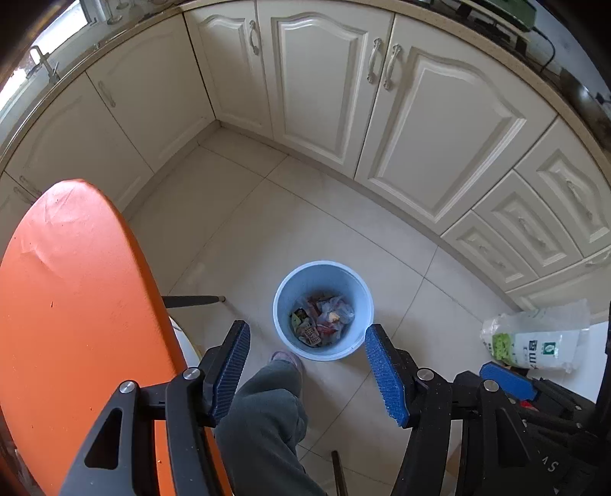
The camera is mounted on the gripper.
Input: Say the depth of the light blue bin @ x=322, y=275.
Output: around 66.2 centimeters
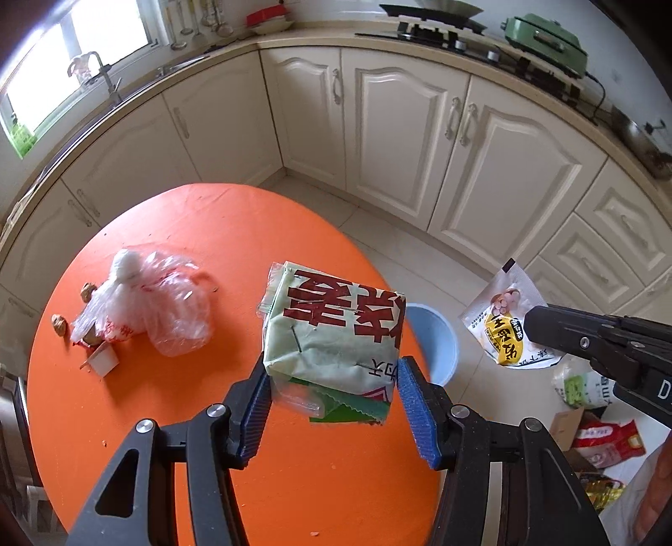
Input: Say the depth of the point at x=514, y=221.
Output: around 70.8 centimeters
